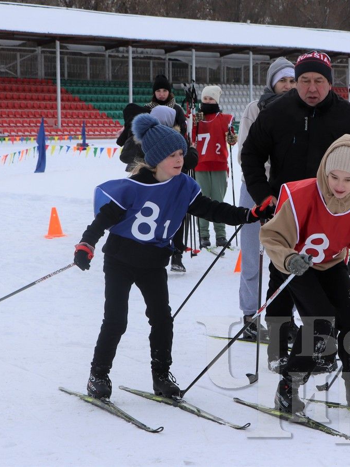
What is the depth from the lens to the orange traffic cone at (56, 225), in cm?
1768.7
